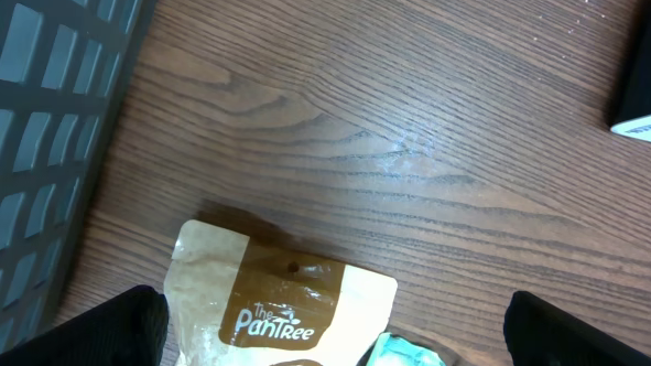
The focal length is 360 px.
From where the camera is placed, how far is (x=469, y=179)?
0.258 metres

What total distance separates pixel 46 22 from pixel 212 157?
0.409 feet

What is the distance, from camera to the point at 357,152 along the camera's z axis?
0.830 ft

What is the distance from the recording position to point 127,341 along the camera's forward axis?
0.084m

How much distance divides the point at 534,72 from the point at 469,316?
7.36 inches

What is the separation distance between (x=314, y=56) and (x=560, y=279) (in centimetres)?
24.8

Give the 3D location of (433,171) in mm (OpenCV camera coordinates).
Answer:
(78, -8, 257)

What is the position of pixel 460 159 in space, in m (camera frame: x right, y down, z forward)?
(0.098, -0.017, 0.257)

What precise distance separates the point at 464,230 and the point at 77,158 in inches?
9.83

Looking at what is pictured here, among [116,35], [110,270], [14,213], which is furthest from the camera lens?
[110,270]

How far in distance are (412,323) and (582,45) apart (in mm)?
238

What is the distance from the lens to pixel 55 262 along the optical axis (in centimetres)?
20.7

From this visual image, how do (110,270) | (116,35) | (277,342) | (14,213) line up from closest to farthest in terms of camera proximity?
1. (14,213)
2. (116,35)
3. (277,342)
4. (110,270)

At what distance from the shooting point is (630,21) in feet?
0.822

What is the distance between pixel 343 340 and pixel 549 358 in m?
0.187

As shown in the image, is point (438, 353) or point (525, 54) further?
point (438, 353)

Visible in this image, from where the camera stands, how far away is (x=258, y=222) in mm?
255

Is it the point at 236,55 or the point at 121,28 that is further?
the point at 236,55

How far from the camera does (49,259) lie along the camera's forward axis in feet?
0.652

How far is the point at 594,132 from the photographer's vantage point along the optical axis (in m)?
0.259

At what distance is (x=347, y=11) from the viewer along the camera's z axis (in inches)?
9.54

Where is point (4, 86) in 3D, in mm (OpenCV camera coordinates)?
(-112, -34, 125)
